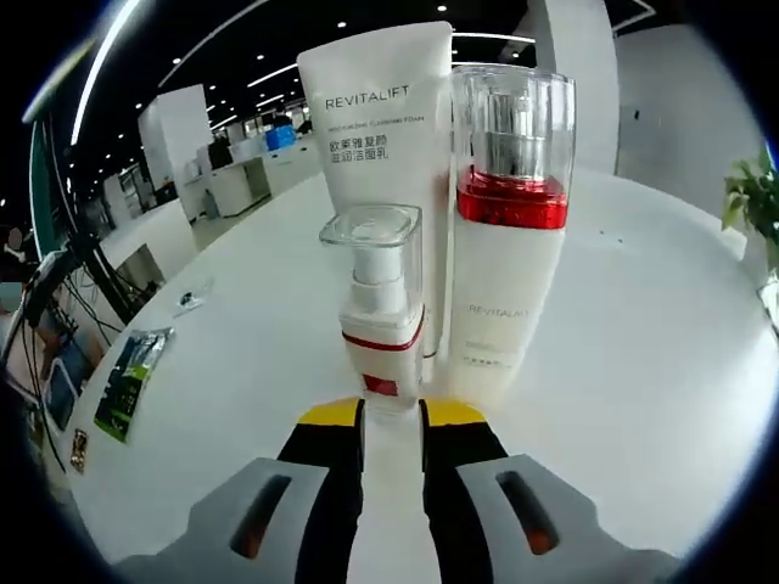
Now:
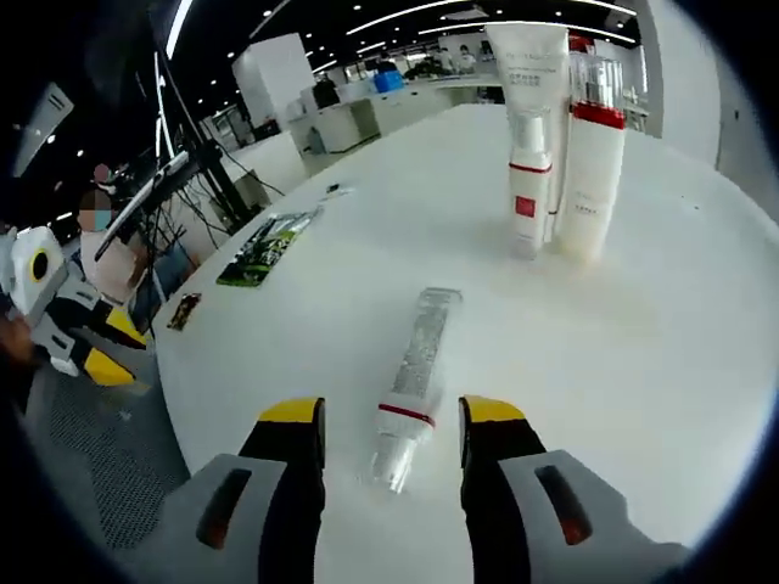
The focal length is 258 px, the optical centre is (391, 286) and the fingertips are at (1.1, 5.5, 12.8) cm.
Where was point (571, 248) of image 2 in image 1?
[464, 397]
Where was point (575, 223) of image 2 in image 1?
[466, 375]
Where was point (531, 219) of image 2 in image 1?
[393, 397]
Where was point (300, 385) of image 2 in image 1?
out of view
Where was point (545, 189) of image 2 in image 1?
[412, 360]
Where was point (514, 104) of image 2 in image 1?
[342, 204]
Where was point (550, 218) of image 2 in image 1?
[428, 361]
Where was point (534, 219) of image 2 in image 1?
[399, 394]
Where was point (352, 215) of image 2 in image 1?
[206, 341]
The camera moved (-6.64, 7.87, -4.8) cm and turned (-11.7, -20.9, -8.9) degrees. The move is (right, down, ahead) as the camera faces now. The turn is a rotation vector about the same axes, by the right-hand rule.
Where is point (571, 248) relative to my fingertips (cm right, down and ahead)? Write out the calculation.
In image 1: (464, 397)
Lens distortion: too large to triangulate
Estimated depth ≈ 17.4 cm
Right of the camera ≈ 14.9 cm
Down from the camera ≈ -3.2 cm
From the fingertips = (right, down, depth) − fingertips = (14.9, -3.2, 17.4) − (1.1, 5.5, 12.8) = (13.8, -8.7, 4.6) cm
Between the fingers? no
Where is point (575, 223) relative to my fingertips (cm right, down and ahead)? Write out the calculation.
In image 1: (466, 375)
Lens distortion: too large to triangulate
Estimated depth ≈ 15.7 cm
Right of the camera ≈ 14.1 cm
Down from the camera ≈ -4.9 cm
From the fingertips = (right, down, depth) − fingertips = (14.1, -4.9, 15.7) − (1.1, 5.5, 12.8) = (13.0, -10.4, 2.9) cm
Between the fingers? no
